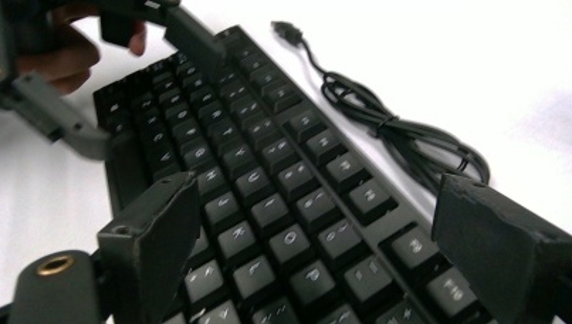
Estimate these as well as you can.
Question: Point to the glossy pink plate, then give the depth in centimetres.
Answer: glossy pink plate not visible

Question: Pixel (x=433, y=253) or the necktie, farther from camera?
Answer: necktie not found

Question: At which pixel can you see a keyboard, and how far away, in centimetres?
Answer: (x=268, y=208), 14.2 centimetres

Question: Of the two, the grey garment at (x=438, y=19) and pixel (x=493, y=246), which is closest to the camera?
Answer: not in frame

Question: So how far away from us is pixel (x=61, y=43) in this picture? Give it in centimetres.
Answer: 18.4 centimetres

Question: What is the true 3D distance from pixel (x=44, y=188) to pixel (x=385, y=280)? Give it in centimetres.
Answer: 21.7 centimetres

